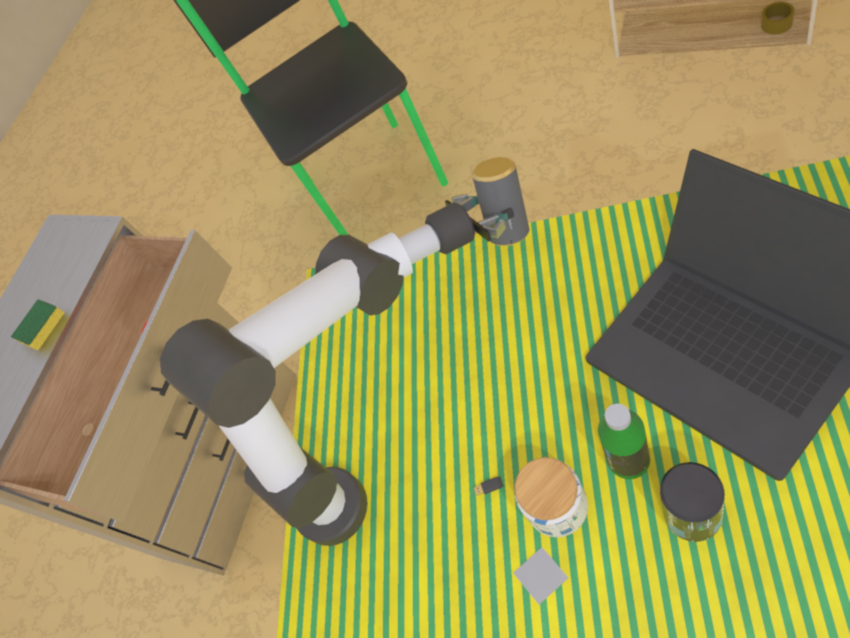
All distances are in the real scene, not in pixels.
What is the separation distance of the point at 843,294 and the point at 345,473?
29.34 inches

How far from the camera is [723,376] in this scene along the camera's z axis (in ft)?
3.365

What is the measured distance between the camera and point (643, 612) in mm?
924

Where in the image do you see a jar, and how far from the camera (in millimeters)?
(551, 497), 935 millimeters

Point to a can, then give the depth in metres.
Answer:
[692,501], 0.865 metres

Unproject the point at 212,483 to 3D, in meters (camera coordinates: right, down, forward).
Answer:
(-0.564, 0.434, 1.913)

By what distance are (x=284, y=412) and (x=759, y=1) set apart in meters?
2.043

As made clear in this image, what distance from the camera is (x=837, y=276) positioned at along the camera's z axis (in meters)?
0.947

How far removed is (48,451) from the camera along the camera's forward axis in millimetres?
1489

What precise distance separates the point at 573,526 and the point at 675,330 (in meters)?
0.333

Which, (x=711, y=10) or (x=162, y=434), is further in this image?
(x=711, y=10)

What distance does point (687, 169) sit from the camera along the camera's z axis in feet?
3.388

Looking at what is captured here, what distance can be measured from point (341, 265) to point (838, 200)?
770mm

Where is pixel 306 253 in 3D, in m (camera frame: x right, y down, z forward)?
(-0.409, -0.226, 2.500)

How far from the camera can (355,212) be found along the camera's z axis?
8.275ft

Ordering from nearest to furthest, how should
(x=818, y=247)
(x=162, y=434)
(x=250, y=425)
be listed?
(x=250, y=425) < (x=818, y=247) < (x=162, y=434)

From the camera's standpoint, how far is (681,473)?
2.902ft

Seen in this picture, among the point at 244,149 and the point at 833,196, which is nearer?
the point at 833,196

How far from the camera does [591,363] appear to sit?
110.1 cm
